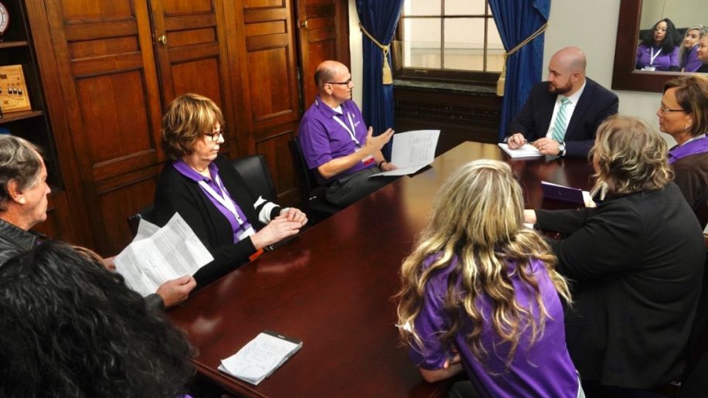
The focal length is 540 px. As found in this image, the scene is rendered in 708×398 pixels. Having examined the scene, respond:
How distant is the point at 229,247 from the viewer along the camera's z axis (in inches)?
75.4

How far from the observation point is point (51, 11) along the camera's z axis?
2.56 m

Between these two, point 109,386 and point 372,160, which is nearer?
point 109,386

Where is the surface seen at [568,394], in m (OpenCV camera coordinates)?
(0.50, 0.45, 1.24)

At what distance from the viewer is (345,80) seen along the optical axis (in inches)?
120

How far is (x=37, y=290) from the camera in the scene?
2.71 ft

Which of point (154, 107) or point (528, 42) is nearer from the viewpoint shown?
point (154, 107)

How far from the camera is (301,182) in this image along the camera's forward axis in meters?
2.96

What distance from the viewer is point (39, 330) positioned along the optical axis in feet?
2.65

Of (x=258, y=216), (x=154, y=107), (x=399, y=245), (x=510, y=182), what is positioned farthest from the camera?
(x=154, y=107)

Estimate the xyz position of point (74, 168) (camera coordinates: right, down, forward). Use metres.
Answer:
(-1.43, -0.16, 2.77)

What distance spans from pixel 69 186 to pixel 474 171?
2319 millimetres

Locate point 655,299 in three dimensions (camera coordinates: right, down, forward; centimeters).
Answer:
(90, 30, 160)

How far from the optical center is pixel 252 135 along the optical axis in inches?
147

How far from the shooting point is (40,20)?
253 cm

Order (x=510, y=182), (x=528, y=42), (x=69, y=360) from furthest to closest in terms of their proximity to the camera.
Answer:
(x=528, y=42), (x=510, y=182), (x=69, y=360)

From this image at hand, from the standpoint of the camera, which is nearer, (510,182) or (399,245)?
(510,182)

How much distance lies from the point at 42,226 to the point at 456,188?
2335 mm

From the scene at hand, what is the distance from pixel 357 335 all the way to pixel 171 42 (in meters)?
2.38

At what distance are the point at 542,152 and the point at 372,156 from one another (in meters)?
0.93

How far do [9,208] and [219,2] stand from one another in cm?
219

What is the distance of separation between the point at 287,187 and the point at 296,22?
1.22m

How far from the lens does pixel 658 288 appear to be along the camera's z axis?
1586mm
